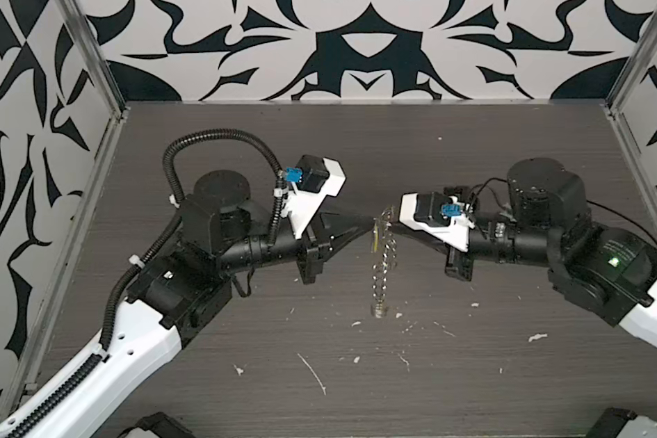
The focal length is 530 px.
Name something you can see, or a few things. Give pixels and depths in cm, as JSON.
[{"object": "metal disc with key rings", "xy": [384, 258], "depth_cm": 65.0}]
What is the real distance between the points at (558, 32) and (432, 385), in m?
0.766
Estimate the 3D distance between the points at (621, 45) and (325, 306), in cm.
85.2
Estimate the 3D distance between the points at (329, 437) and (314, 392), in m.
0.070
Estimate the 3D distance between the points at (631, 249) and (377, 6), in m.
0.736
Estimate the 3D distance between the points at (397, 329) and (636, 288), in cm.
48.7
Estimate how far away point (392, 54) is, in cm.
117.1
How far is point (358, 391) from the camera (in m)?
0.837
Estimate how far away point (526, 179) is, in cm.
51.8
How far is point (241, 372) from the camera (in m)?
0.853
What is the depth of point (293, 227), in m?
0.599
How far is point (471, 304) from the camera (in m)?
0.924
